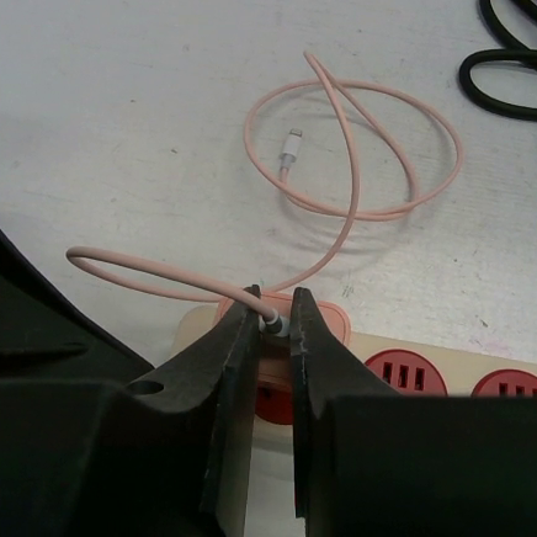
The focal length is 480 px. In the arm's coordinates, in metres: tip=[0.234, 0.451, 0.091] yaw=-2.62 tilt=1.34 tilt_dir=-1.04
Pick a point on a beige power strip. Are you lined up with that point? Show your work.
Beige power strip: at (462, 370)
Where the gripper would land if lowered straight down: (286, 358)
Error right in the picture ≈ 0.070 m
Error up in the picture ≈ -0.010 m
Picture right, in the arm's axes = (cos(yaw), sin(yaw)) = (cos(-2.62), sin(-2.62)) = (-0.867, -0.498)
Picture up, in the arm's axes = (-sin(yaw), cos(yaw)) = (0.498, -0.867)
Move = error right · picture right + error up · picture up = 0.070 · (-0.867, -0.498) + (-0.010) · (0.498, -0.867) = (-0.066, -0.026) m
Goal = tip + move = (0.234, 0.451) + (-0.066, -0.026) = (0.168, 0.425) m
Length of the move = √((-0.066)² + (-0.026)²) = 0.071 m
Lined up (within 0.02 m)? 0.071 ≥ 0.02, so no
